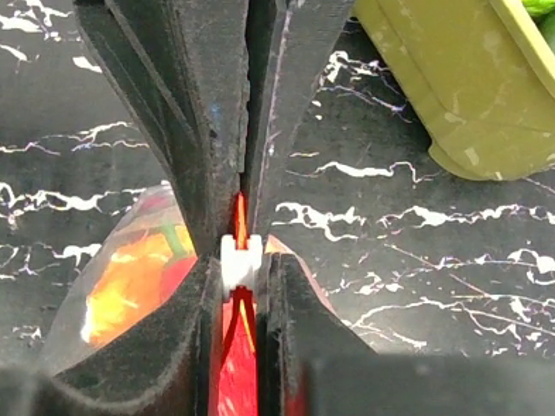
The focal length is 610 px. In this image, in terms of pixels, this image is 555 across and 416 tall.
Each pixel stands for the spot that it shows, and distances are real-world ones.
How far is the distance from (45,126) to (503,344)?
37.6cm

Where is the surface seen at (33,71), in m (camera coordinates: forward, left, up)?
(0.427, 0.172, 0.096)

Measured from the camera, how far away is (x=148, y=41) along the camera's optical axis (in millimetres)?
139

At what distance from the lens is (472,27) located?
1.252ft

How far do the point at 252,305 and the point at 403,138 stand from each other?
38.5cm

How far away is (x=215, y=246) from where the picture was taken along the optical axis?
14.9cm

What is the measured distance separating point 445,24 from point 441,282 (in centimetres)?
19.4

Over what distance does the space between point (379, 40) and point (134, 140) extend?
20.6 cm

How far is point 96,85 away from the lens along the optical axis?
0.437 meters

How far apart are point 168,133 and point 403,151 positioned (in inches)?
14.44

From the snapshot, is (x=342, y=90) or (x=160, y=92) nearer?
(x=160, y=92)

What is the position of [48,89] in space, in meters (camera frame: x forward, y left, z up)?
(0.427, 0.161, 0.083)

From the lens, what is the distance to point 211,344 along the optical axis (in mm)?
99

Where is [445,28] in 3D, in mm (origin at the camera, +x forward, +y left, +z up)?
(404, -112, 120)

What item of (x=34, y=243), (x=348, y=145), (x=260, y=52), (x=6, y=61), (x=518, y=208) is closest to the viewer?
(x=260, y=52)

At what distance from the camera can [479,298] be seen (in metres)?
0.480

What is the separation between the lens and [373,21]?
0.478m

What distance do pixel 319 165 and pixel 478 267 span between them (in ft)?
0.494

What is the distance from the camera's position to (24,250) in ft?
1.295

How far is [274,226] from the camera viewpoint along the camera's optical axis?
449 millimetres

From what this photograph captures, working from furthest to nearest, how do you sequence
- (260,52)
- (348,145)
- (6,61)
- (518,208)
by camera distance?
(518,208)
(348,145)
(6,61)
(260,52)

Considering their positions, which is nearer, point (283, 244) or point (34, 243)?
point (34, 243)
